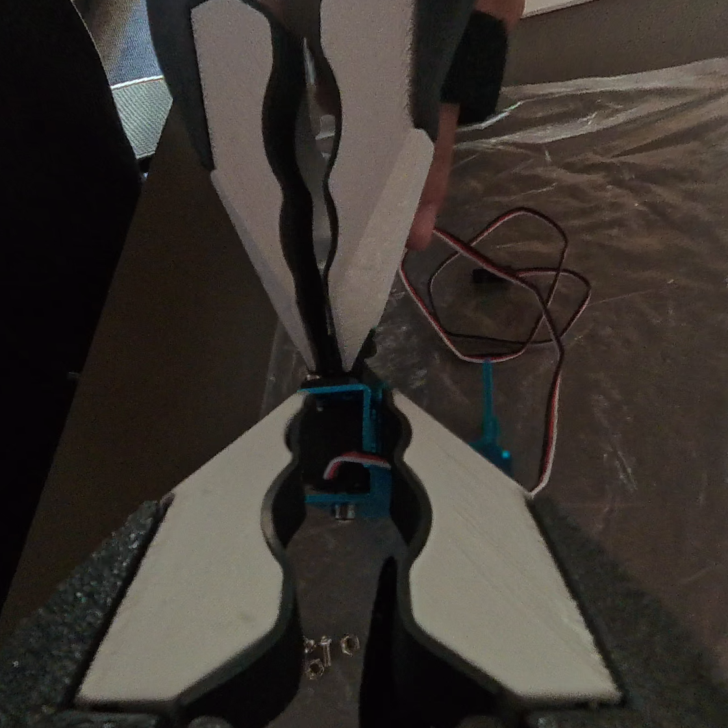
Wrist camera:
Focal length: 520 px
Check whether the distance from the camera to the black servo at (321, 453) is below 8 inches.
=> yep
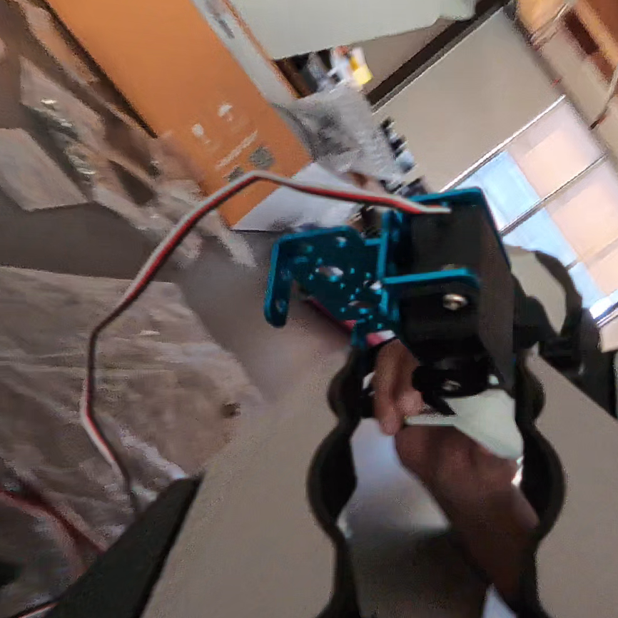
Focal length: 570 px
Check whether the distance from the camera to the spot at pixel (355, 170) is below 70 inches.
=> yep
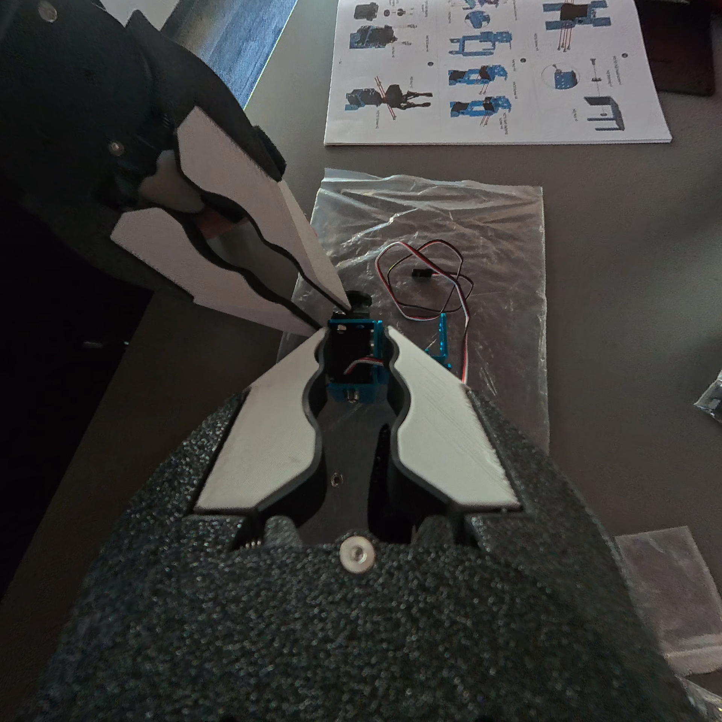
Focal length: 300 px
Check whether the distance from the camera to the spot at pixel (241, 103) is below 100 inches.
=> yep
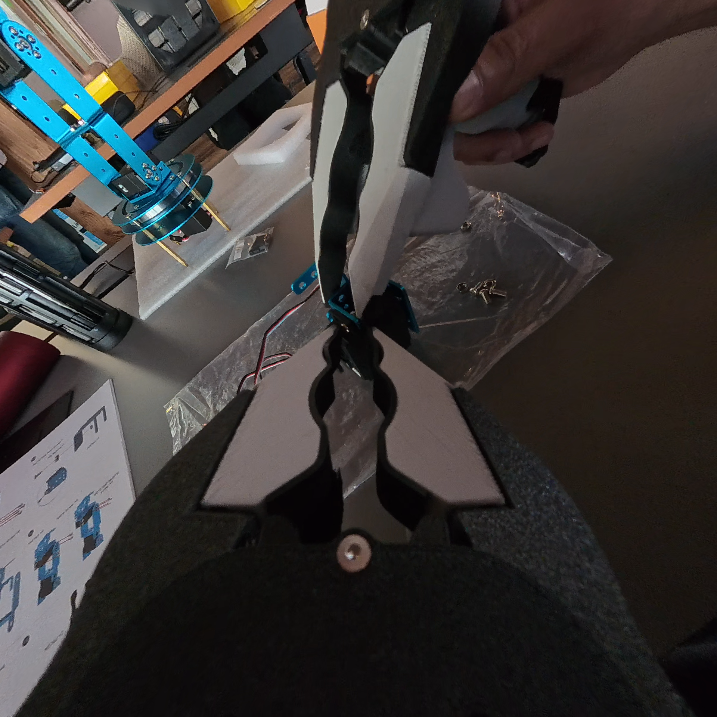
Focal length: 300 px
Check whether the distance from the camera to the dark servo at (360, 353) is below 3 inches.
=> nope
